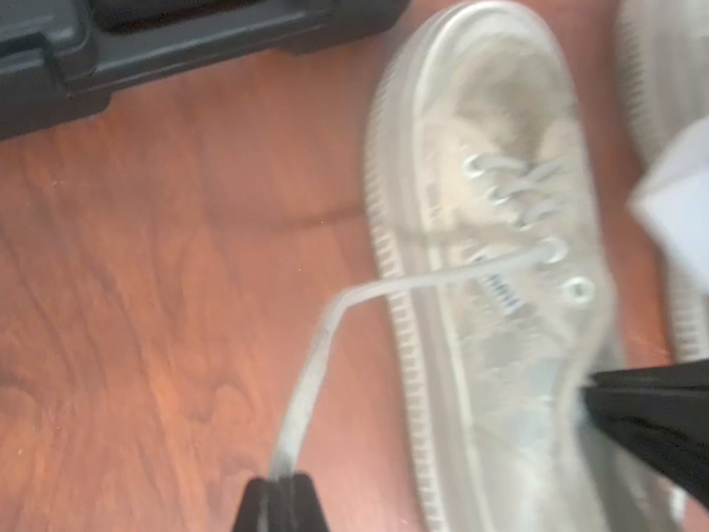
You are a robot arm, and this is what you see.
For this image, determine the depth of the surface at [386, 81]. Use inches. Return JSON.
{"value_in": 9.8}

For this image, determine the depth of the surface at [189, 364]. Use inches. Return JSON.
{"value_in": 8.8}

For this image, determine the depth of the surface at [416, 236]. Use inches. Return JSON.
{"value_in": 8.9}

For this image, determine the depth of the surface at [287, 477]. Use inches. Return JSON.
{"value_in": 3.8}

